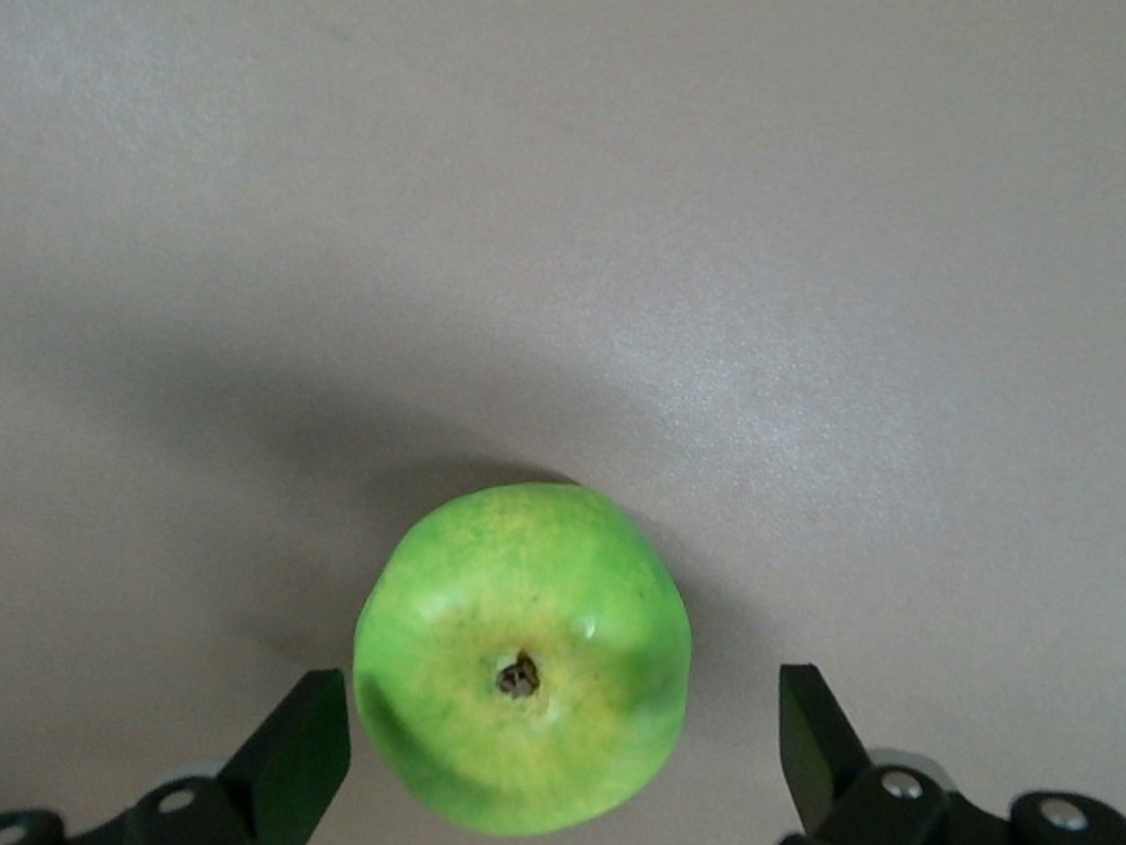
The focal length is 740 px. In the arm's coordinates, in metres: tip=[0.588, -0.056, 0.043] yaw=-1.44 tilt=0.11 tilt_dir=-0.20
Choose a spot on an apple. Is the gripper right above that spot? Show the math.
Apple: pixel (523, 661)
Where the gripper would land: (563, 680)
Offset right in the picture ≈ -0.007 m
Offset up in the picture ≈ 0.012 m
Picture right, in the arm's axes = (cos(yaw), sin(yaw)) = (cos(-1.44), sin(-1.44)) = (0.130, -0.991)
Picture up, in the arm's axes = (-sin(yaw), cos(yaw)) = (0.991, 0.130)
Move = offset right × picture right + offset up × picture up = -0.007 × (0.130, -0.991) + 0.012 × (0.991, 0.130) = (0.011, 0.008) m
Target = tip + move = (0.588, -0.056) + (0.011, 0.008) = (0.599, -0.048) m
Length of the move = √(0.011² + 0.008²) = 0.014 m
Lined up (within 0.02 m)? 0.014 < 0.02, so yes
